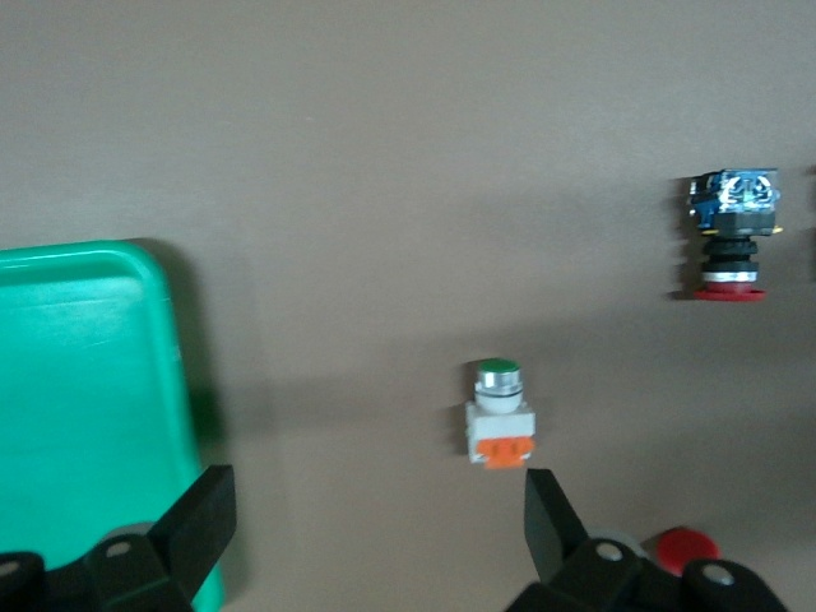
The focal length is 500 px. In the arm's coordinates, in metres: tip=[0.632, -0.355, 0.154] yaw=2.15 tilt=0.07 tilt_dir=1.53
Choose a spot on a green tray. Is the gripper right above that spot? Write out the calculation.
Green tray: pixel (97, 445)
Where the gripper would land: (381, 377)
Offset right in the picture ≈ -0.181 m
Offset up in the picture ≈ -0.038 m
Picture right, in the arm's axes = (cos(yaw), sin(yaw)) = (cos(2.15), sin(2.15)) = (-0.547, 0.837)
Picture up, in the arm's axes = (-sin(yaw), cos(yaw)) = (-0.837, -0.547)
Move = offset right × picture right + offset up × picture up = -0.181 × (-0.547, 0.837) + (-0.038) × (-0.837, -0.547) = (0.131, -0.131) m
New position = tip + move = (0.632, -0.355) + (0.131, -0.131) = (0.763, -0.486) m
Distance to move = √(0.131² + (-0.131)²) = 0.185 m
Lined up (within 0.02 m)? 0.185 ≥ 0.02, so no
